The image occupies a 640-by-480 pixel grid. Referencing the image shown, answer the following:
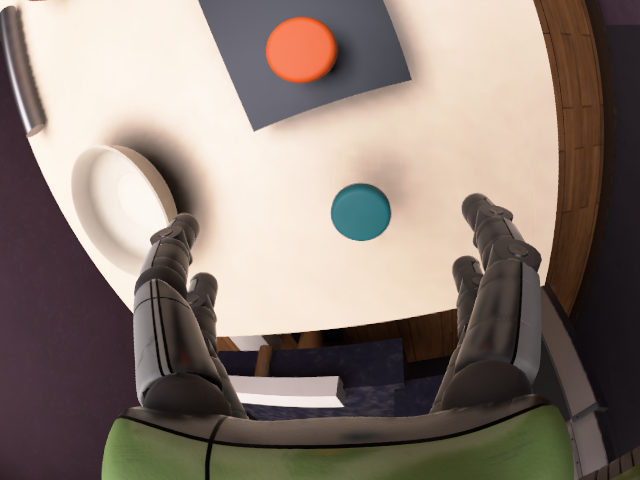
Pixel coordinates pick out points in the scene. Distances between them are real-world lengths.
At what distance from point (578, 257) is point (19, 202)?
398.9 cm

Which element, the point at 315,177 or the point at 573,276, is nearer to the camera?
the point at 315,177

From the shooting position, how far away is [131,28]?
0.554 ft

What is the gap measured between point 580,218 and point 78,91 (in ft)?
6.325

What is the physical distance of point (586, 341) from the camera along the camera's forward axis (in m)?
1.164

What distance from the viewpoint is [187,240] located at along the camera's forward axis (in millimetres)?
114

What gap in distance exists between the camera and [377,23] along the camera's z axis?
0.140 m

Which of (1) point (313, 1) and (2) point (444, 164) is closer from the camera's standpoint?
(1) point (313, 1)

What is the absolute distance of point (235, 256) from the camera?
30.6 cm

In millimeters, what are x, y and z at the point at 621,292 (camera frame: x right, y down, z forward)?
(1654, 288, 813)

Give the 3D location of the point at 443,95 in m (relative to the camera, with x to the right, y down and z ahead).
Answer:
(0.098, -0.115, 0.181)

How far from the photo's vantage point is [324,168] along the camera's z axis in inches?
9.18

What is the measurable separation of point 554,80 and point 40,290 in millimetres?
3424

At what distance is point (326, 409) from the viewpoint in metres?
1.021

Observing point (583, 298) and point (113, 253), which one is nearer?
point (113, 253)

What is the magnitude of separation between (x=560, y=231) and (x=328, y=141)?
1.581 m

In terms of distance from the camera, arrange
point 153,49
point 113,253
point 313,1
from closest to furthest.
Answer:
point 313,1 → point 153,49 → point 113,253

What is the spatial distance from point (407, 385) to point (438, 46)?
38.20 inches

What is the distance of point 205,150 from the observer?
0.238m

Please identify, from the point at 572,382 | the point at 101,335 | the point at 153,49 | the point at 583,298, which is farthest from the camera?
the point at 101,335

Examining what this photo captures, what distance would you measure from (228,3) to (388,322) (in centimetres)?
172.1

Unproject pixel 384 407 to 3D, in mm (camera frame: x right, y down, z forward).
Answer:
(262, 680, 945)

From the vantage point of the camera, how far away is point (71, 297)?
1.575 meters
